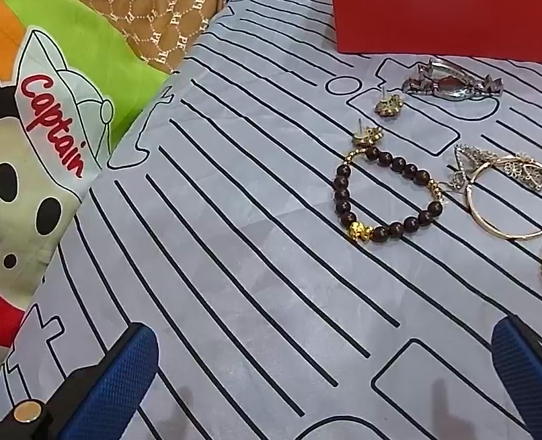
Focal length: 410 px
The scene depth at the surface at (66, 219) is 0.26 m.
distance from the surface at (487, 75) to the surface at (66, 219) is roughly 0.31 m
Out of the surface at (487, 75) and the surface at (154, 54), closest to the camera is the surface at (487, 75).
In this photo, of the surface at (67, 120) and the surface at (112, 50), the more distant one is the surface at (112, 50).
Measured in 3D, the distance from the surface at (154, 54) to the surface at (112, 50) is 0.09 m.
Comparing how far the surface at (68, 344) and the surface at (384, 3) are from the camera, the farther is the surface at (384, 3).
A string stretched from the surface at (384, 3) to the surface at (67, 120) would measure 0.25 m.
